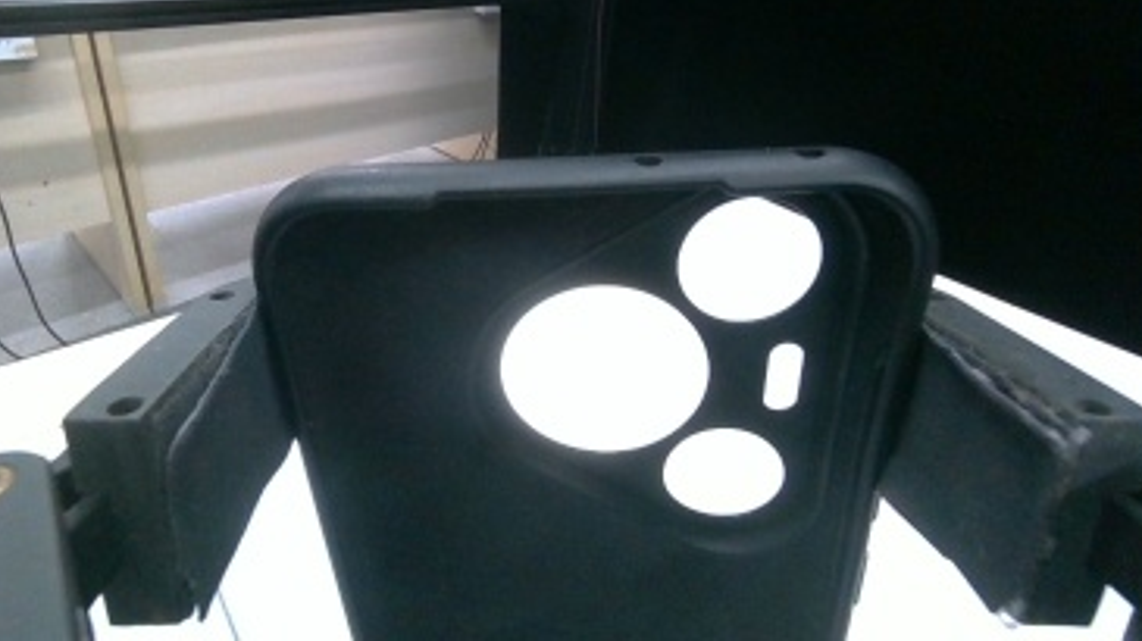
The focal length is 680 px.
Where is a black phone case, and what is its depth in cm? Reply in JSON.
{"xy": [508, 536], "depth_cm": 9.4}
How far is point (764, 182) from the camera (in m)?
0.073
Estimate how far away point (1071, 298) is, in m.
1.143
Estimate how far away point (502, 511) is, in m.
0.092
